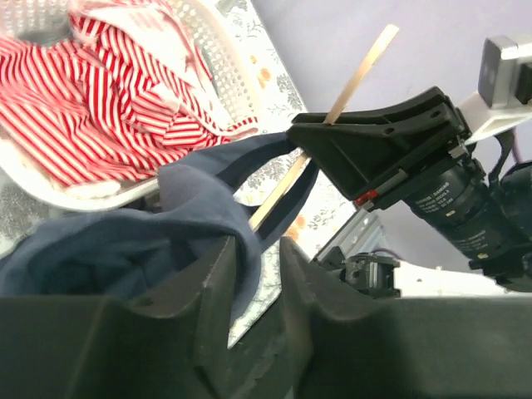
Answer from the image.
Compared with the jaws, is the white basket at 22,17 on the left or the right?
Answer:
Left, judging by the image.
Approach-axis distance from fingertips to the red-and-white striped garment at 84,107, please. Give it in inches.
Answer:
9.1 inches.
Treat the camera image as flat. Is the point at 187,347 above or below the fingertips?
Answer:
The point at 187,347 appears below the fingertips in the camera image.
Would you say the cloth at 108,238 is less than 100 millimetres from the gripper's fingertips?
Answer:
Yes.
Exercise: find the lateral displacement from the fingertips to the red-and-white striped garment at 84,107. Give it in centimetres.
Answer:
Something like 19.7 centimetres to the left.
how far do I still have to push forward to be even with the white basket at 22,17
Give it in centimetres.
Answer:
Around 28.1 centimetres forward.
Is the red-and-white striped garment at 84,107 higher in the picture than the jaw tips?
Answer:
Yes.
